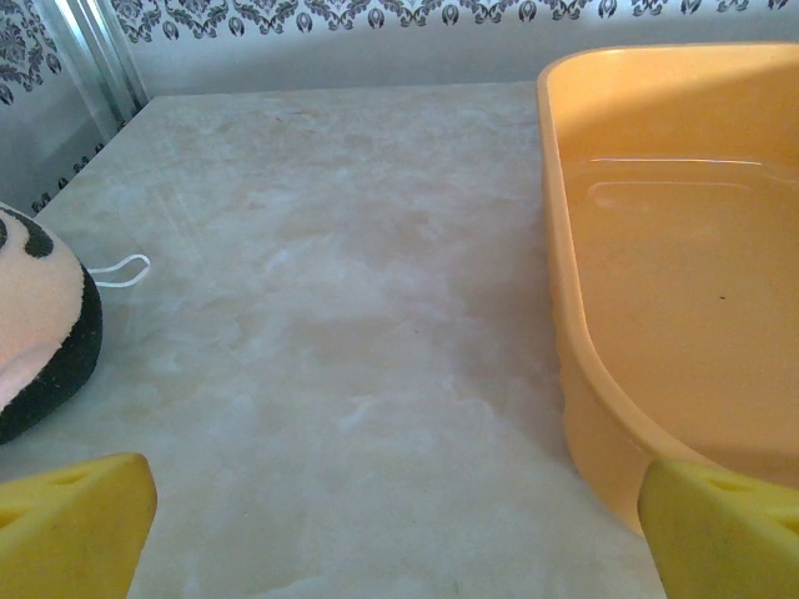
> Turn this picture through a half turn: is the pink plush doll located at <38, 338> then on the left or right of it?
Right
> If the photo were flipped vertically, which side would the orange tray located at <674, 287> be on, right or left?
Right
